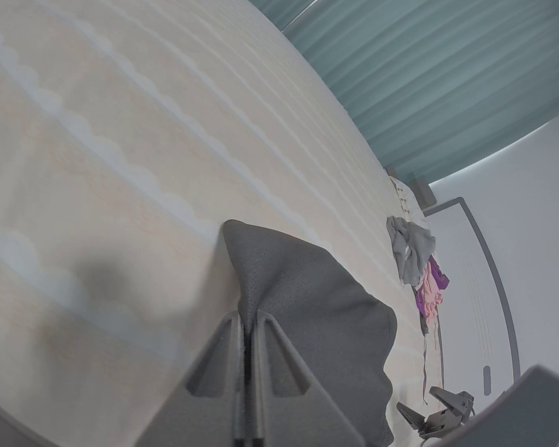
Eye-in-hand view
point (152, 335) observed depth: 89 millimetres
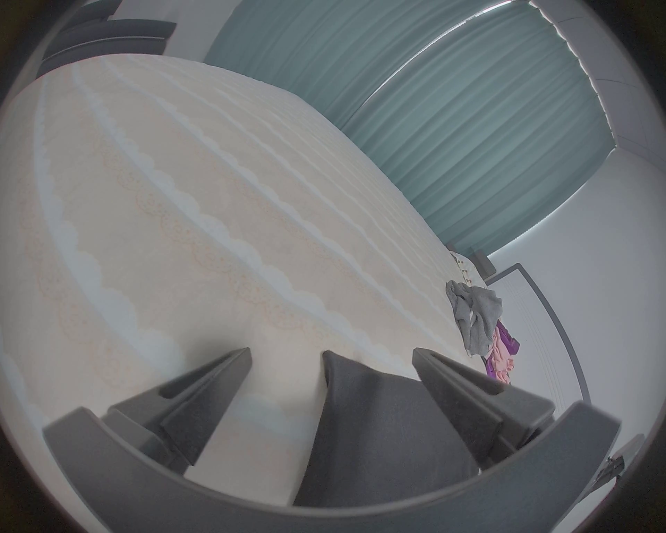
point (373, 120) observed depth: 1052 millimetres
